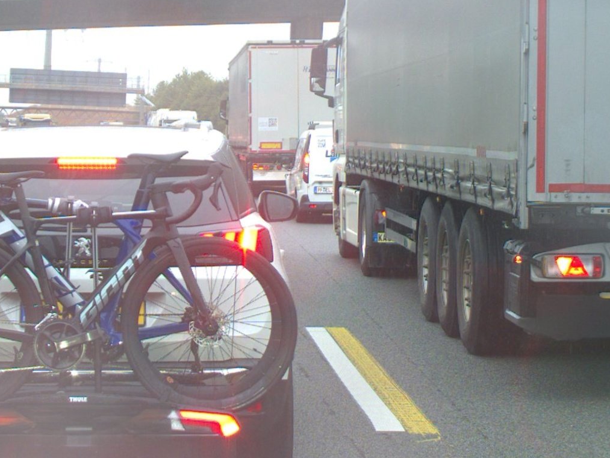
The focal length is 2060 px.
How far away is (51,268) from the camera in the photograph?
25.5ft

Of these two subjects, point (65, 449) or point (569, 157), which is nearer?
point (65, 449)

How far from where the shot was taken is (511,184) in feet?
38.6

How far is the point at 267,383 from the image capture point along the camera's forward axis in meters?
8.11

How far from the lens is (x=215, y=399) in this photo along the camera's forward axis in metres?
7.88

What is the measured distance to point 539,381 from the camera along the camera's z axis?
11.8m

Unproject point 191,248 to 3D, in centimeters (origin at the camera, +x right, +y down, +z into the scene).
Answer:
(-44, 8, 794)

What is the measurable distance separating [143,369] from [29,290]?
53cm

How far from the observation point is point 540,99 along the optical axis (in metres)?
11.6

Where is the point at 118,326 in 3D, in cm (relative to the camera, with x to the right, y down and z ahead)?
(-72, 37, 793)

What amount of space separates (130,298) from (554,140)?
4066 mm

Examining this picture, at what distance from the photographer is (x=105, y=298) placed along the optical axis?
808 centimetres

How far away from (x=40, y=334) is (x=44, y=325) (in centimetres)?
52

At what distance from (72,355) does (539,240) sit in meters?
4.46

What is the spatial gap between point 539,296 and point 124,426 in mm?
4502

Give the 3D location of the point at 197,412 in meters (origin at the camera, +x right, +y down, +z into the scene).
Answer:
(-0.41, 0.70, 7.90)

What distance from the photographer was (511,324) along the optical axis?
1178 centimetres

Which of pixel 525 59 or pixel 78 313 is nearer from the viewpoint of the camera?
pixel 78 313

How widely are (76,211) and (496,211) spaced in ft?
13.5

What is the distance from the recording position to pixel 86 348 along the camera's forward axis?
25.8 ft

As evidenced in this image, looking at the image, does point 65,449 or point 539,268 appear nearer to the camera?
point 65,449
